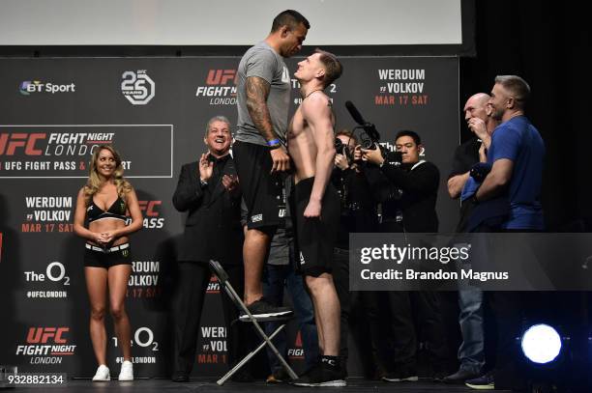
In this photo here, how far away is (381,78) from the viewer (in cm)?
593

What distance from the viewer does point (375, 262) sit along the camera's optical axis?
13.1 ft

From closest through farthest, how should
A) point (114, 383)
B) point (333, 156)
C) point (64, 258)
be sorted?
1. point (333, 156)
2. point (114, 383)
3. point (64, 258)

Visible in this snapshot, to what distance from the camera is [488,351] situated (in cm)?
432

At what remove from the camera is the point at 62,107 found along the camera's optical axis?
600 cm

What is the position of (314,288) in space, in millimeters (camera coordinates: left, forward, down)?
(-91, 3883, 445)

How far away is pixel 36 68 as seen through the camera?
5996 mm

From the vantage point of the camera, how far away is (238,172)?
402 centimetres

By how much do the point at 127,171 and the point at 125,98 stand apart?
21.4 inches

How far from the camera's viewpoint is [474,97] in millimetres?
4727

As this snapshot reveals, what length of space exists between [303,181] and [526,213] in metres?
1.09

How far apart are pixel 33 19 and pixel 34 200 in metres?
1.34

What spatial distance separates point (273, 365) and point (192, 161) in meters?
1.62

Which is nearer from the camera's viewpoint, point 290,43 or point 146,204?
point 290,43

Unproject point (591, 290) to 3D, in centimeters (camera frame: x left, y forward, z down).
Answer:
(-123, 333, 39)

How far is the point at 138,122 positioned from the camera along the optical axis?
19.6 feet

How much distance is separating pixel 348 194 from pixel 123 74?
203 centimetres

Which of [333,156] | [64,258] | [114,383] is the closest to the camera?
[333,156]

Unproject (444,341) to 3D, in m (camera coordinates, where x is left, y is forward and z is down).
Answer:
(-0.94, 5.07, 0.92)

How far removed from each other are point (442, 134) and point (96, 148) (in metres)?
2.54

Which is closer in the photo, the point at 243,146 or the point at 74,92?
the point at 243,146

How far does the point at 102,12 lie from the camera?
5.95m

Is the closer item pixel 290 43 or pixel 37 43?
pixel 290 43
